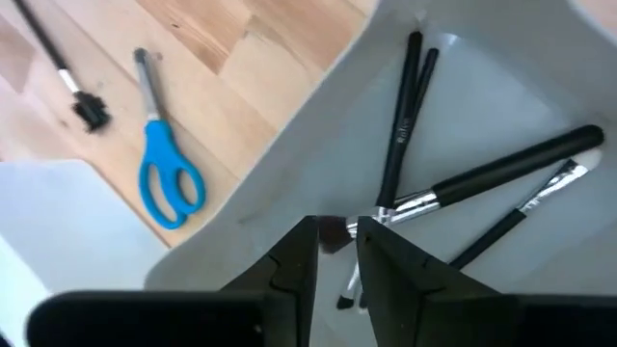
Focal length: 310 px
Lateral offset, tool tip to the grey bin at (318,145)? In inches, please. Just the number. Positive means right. -0.2
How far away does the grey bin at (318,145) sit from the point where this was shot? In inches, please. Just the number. 7.1
